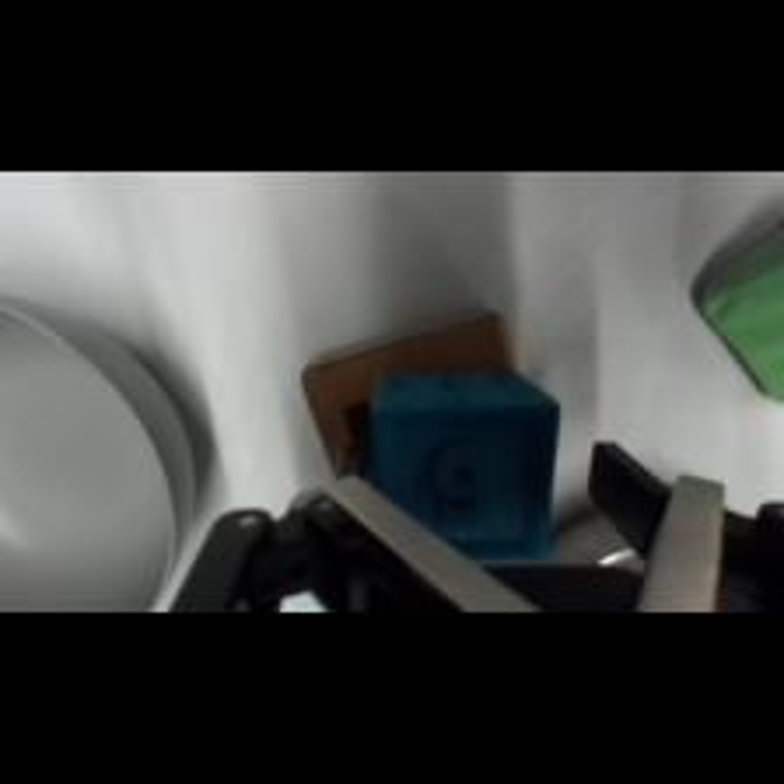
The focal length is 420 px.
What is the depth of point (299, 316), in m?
0.21
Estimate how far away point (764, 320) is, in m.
0.18
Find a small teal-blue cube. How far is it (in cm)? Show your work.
Pixel: (463, 460)
Edges: (372, 465), (551, 465)
Apparent size = 551 - 372 = 179 px
Physical size ≈ 5.8 cm
Depth = focal length · physical size / apparent size = 420 · 5.8 / 179 = 13.6 cm
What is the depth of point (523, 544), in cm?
14.4
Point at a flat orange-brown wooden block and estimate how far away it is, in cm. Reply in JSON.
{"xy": [418, 351], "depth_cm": 17.1}
